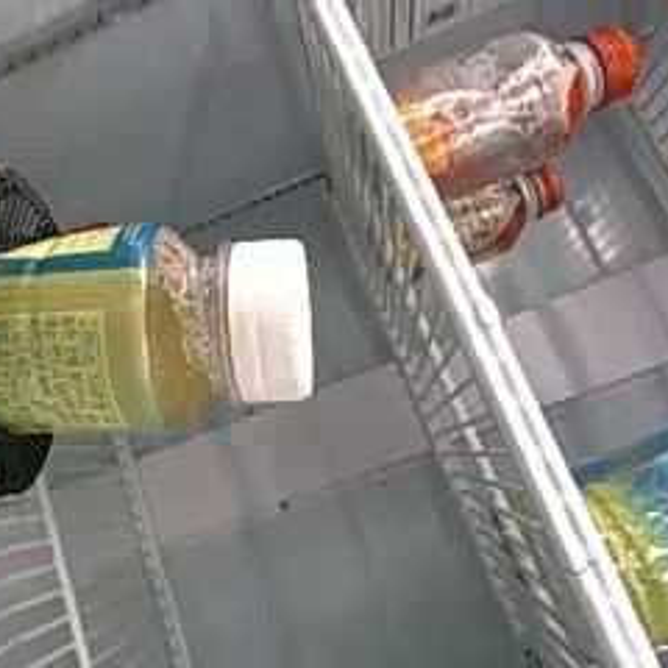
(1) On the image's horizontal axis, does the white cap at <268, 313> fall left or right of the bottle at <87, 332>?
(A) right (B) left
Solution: A
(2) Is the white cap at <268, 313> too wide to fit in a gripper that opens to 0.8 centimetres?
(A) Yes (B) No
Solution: A
